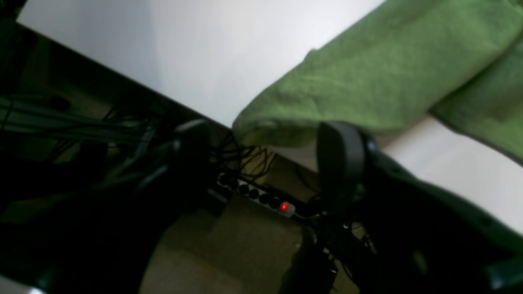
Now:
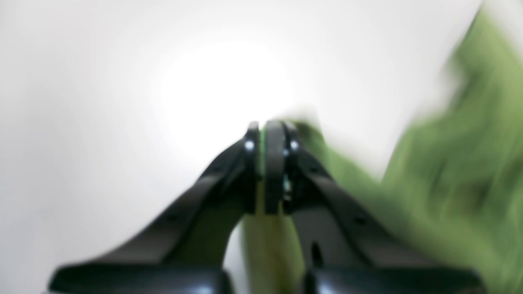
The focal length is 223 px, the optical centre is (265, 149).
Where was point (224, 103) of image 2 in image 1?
out of view
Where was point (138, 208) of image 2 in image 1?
out of view
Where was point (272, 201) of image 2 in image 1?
moved
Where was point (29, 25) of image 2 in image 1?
out of view
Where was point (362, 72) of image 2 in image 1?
out of view
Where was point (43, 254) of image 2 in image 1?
out of view
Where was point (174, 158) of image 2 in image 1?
out of view
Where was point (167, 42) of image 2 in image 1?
out of view
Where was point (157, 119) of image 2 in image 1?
out of view
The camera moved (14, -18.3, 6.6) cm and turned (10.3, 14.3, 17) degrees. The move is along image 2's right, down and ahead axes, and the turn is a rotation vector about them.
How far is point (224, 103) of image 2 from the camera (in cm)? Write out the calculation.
Same point in image 1: out of view, so can't triangulate
Depth ≈ 18.7 cm
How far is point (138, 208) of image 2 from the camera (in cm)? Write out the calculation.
Same point in image 1: out of view, so can't triangulate
Depth ≈ 16.4 cm
